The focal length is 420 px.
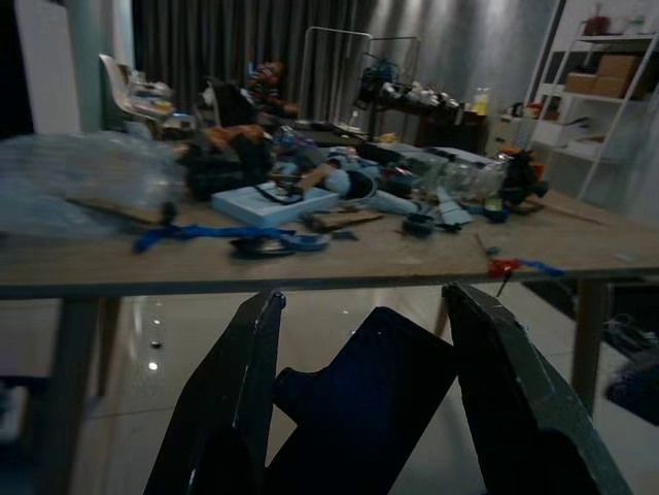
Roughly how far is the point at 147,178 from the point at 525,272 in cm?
48.6

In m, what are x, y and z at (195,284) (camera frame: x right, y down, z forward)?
(-0.133, 0.035, 0.405)

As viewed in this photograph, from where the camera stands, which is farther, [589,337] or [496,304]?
[589,337]

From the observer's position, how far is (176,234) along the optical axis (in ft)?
1.576

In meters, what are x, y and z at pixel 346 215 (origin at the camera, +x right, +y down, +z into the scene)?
(0.021, -0.049, 0.614)

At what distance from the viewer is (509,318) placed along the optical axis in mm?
87

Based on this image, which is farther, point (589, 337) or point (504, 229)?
point (589, 337)

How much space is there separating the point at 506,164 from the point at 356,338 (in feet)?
2.380

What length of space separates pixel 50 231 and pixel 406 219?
443 mm

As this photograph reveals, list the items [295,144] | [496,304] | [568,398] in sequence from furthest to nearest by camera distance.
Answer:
[295,144] → [496,304] → [568,398]

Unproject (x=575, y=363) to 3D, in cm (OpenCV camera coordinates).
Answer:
(48.3, 22.9, 81.9)

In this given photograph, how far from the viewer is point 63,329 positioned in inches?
18.21

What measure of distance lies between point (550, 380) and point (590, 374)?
89.2cm

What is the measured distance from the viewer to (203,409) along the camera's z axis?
0.069m

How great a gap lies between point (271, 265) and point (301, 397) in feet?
1.175

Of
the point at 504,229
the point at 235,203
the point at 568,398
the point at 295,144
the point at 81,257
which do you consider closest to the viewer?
the point at 568,398

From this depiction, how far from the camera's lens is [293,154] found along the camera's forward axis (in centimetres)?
79.4

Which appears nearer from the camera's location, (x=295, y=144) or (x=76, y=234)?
(x=76, y=234)

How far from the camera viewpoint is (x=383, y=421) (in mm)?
94

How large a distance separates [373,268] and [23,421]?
36.91 inches

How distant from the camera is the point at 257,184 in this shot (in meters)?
0.649

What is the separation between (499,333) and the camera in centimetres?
8.1

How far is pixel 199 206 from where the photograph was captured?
57.5 cm
